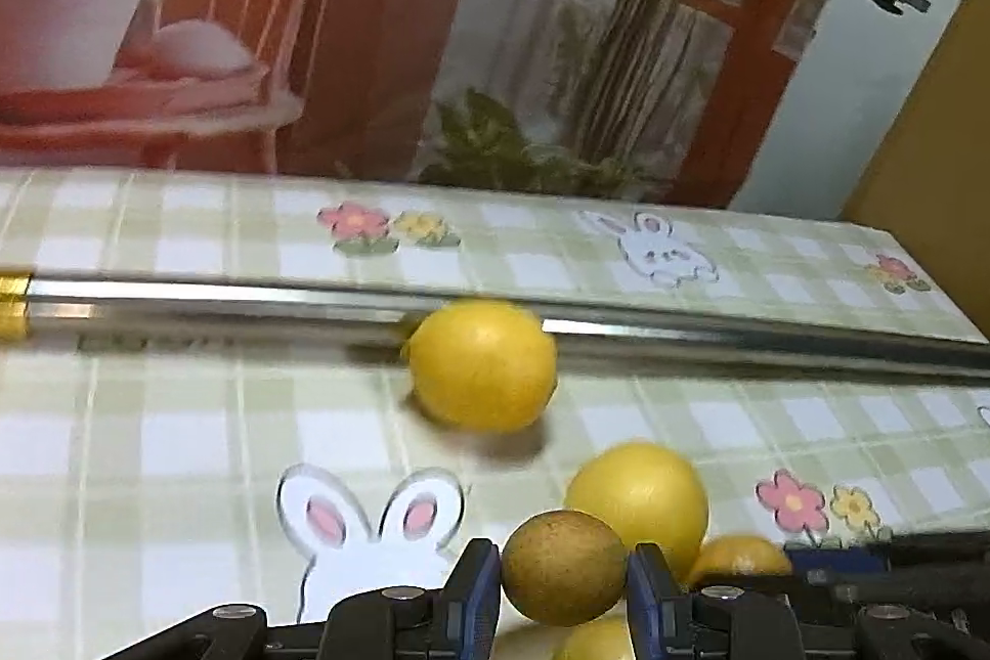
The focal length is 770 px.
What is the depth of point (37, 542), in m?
0.217
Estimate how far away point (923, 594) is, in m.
0.192
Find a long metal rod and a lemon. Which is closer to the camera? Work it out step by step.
Long metal rod: at (0, 308), depth ≈ 25.6 cm
Lemon: at (478, 358), depth ≈ 29.9 cm
Comparison: 25.6 < 29.9
Answer: long metal rod
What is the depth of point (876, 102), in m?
1.191
